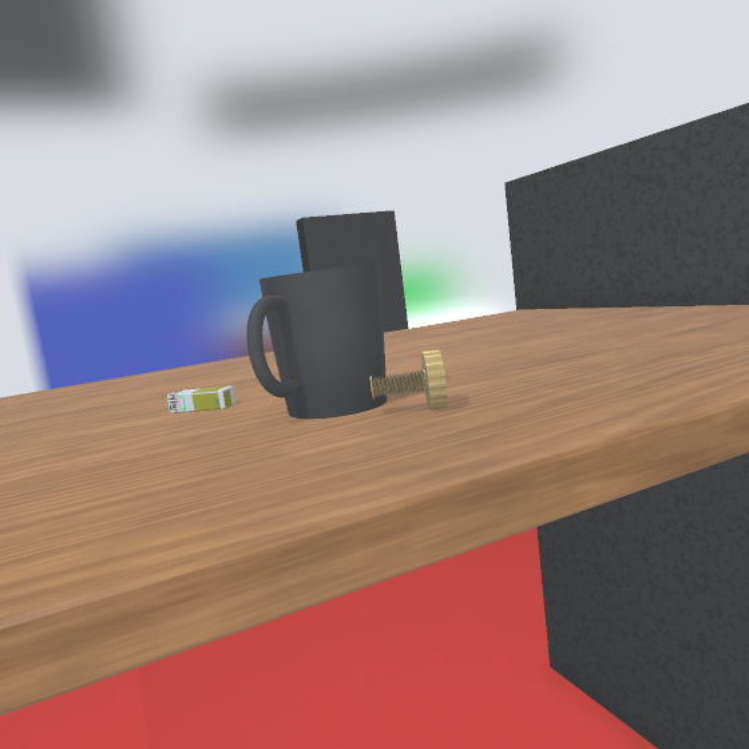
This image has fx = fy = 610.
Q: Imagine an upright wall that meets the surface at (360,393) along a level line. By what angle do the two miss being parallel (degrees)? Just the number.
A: 5
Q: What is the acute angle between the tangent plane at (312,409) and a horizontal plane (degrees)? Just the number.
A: 85
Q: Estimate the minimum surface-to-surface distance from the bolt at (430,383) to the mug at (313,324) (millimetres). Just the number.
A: 12
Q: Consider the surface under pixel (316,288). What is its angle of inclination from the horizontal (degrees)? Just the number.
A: 88
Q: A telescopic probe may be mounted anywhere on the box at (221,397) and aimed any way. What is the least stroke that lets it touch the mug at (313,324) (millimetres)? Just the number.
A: 70
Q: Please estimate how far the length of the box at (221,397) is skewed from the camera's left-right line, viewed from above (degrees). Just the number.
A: 14
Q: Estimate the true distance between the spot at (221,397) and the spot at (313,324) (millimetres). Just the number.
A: 141
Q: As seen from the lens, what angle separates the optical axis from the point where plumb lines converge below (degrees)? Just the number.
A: 81
